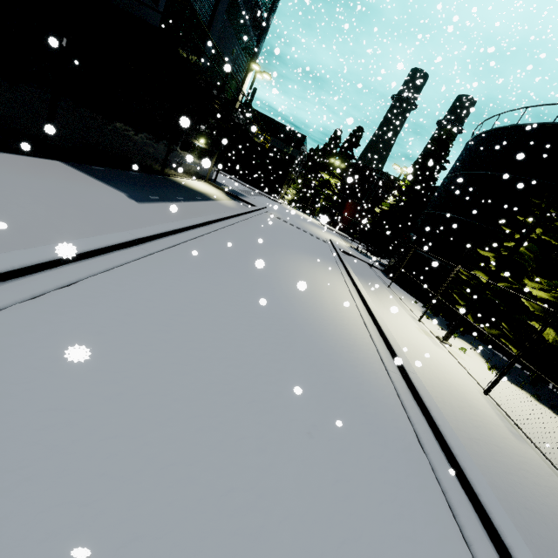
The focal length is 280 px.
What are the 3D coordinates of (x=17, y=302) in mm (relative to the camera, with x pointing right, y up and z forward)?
(-3393, -299, 3613)

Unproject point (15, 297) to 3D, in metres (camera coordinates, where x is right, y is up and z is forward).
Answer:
(-3.44, -0.24, 3.64)

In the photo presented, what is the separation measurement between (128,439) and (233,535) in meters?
1.32

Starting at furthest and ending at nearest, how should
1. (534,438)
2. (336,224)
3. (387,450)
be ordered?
(336,224) → (534,438) → (387,450)

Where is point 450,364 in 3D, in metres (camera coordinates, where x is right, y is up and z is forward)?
(5.92, -2.97, 9.65)

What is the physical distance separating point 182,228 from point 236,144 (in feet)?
141

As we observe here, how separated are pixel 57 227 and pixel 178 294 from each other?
11.1ft

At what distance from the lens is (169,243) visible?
7805mm

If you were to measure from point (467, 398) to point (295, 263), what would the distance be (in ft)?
26.1

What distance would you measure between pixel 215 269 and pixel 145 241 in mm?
1918

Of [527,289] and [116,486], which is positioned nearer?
[116,486]

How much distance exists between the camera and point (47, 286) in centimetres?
410

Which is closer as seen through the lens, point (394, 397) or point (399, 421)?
point (399, 421)

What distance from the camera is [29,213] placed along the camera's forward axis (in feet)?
20.0

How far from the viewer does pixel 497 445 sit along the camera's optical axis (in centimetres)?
615

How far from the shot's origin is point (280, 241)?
16.4 m

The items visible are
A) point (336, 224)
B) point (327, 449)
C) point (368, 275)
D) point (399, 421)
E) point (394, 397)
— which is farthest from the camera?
point (336, 224)

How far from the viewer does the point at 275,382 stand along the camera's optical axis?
4.64 metres

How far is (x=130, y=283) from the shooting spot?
17.3 feet

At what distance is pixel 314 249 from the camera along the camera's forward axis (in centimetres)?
1931

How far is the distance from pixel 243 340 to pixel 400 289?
18.3 meters

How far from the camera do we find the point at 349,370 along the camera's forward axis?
621cm
